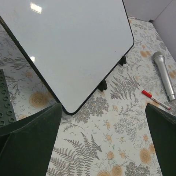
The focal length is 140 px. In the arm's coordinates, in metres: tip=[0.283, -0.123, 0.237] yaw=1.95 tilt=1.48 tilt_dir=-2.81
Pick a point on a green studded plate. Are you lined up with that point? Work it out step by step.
Green studded plate: pixel (0, 99)
Where the gripper would land if lowered straight down: (54, 146)
Offset right in the picture ≈ -0.127 m
Offset up in the picture ≈ 0.075 m
Picture right, in the arm's axes = (cos(yaw), sin(yaw)) = (cos(1.95), sin(1.95)) = (-0.370, 0.929)
Picture up, in the arm's axes = (-sin(yaw), cos(yaw)) = (-0.929, -0.370)
Move = offset right × picture right + offset up × picture up = -0.127 × (-0.370, 0.929) + 0.075 × (-0.929, -0.370) = (-0.023, -0.146) m
Target = tip + move = (0.283, -0.123) + (-0.023, -0.146) = (0.260, -0.269) m
Distance to move = √((-0.023)² + (-0.146)²) = 0.148 m
Lined up (within 0.02 m)? 0.148 ≥ 0.02, so no
